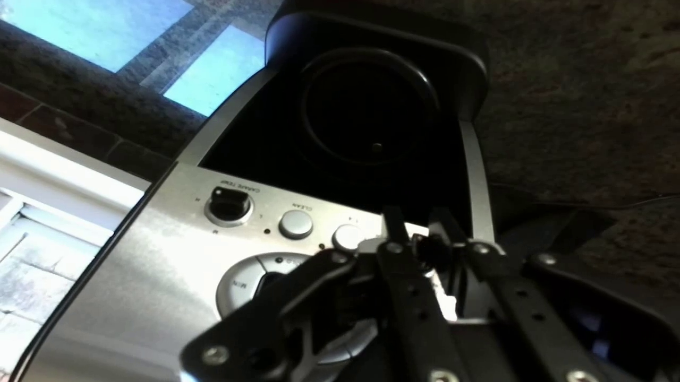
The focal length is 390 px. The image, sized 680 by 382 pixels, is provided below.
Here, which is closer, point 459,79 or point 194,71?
point 459,79

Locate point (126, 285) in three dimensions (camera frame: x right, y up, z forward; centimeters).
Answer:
(-7.7, -3.3, 13.9)

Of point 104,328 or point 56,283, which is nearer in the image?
point 104,328

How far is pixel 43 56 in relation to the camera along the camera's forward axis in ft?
1.528

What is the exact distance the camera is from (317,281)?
0.353ft

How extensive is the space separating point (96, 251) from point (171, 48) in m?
0.300

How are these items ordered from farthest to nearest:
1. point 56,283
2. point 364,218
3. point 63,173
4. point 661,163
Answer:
1. point 56,283
2. point 63,173
3. point 661,163
4. point 364,218

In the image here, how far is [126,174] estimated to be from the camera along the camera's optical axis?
48.5 centimetres

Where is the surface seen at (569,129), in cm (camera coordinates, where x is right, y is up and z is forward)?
(22.1, 6.2, 38.0)

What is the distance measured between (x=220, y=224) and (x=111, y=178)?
1.274 feet

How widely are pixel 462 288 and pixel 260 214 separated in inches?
3.49

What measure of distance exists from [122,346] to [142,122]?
0.447 metres

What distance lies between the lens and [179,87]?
0.453 meters

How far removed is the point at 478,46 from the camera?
0.317 m

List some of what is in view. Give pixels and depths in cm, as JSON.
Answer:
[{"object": "round black knob", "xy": [230, 205], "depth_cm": 16.5}]

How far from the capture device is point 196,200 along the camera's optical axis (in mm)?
168

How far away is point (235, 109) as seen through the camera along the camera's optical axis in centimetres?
27.5

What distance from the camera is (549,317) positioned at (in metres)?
0.088
